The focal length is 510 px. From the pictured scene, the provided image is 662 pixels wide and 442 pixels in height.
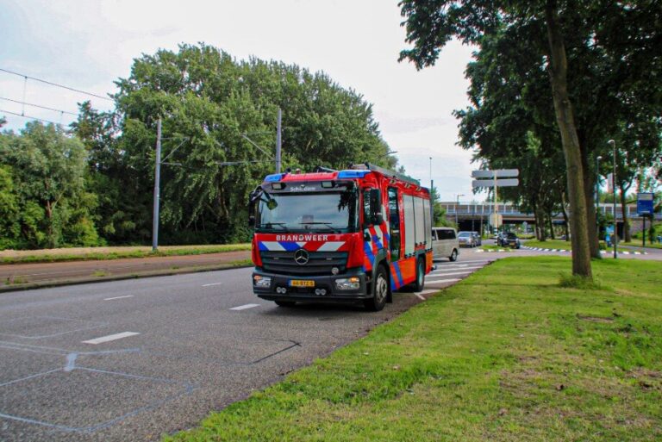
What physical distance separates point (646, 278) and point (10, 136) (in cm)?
4238

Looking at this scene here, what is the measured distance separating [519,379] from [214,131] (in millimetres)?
36432

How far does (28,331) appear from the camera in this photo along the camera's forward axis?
7641mm

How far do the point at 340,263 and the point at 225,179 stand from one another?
31.6 meters

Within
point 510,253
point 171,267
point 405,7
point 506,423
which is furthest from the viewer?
point 510,253

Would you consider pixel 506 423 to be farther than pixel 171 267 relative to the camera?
No

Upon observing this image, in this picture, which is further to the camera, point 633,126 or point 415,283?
point 633,126

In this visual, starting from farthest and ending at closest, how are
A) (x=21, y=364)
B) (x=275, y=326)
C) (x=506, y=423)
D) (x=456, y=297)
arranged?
1. (x=456, y=297)
2. (x=275, y=326)
3. (x=21, y=364)
4. (x=506, y=423)

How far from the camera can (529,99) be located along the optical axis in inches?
656

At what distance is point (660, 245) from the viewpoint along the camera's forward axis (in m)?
57.2

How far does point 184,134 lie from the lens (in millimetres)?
38031

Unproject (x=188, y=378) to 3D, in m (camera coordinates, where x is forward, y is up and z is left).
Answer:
(5.12, -1.59, 1.44)

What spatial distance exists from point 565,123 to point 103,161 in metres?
45.9

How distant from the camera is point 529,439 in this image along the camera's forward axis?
340cm

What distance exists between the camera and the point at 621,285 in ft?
45.7

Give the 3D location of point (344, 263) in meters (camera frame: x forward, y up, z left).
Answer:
(9.01, -0.75, -0.24)

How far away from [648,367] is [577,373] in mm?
880

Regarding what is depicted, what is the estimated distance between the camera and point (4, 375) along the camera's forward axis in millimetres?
5258

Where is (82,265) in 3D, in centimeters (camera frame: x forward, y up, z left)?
(2258, -199, 1103)

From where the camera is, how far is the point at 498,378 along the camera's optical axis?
477cm

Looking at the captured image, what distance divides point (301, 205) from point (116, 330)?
12.4 feet

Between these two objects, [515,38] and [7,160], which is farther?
[7,160]

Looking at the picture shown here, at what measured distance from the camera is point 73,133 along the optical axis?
140 ft
